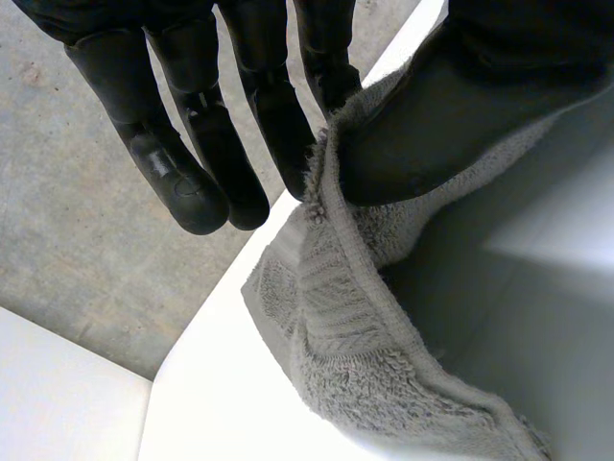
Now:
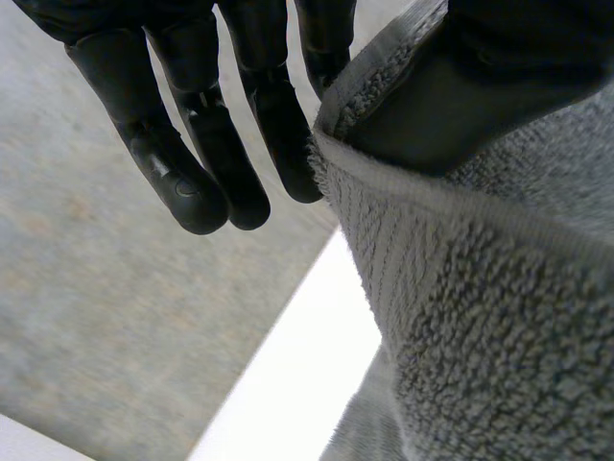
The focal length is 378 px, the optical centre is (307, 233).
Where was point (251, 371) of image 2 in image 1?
[236, 265]
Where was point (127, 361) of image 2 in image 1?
[104, 249]
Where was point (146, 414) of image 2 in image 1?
[127, 304]
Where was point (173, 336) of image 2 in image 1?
[152, 226]
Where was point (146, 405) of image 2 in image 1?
[126, 295]
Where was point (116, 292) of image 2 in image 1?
[89, 175]
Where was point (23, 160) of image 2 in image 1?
out of view
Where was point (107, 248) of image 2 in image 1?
[76, 125]
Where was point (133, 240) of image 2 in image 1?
[105, 118]
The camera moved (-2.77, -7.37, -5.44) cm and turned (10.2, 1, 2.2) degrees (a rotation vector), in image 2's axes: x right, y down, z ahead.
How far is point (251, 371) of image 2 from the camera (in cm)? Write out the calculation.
Match in image 1: (236, 265)
Lens distortion: small
With the camera's turn undone = (236, 265) rotated by (-10.2, -1, -2.2) degrees = (229, 338)
Parallax in y = 338 - 371 = -33 px
Pixels from centre = 338 - 233 = 105 px
Depth = (focal length × move down - pixels from centre × move ahead) / parallax = (378 × (-7.37) - 105 × (-5.44)) / (-33) = (-2785.86 - (-571.2)) / (-33) = -2214.66 / (-33) = 67.1 cm
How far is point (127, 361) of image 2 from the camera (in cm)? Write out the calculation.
Match in image 1: (104, 249)
Lens distortion: small
With the camera's turn undone = (104, 249) rotated by (-10.2, -1, -2.2) degrees = (92, 326)
Parallax in x = 92 - 127 = -35 px
Pixels from centre = 92 - 307 = -215 px
Depth = (focal length × move right - pixels from centre × move ahead) / parallax = (378 × (-2.77) - (-215) × (-5.44)) / (-35) = (-1047.06 - 1169.6) / (-35) = -2216.66 / (-35) = 63.3 cm
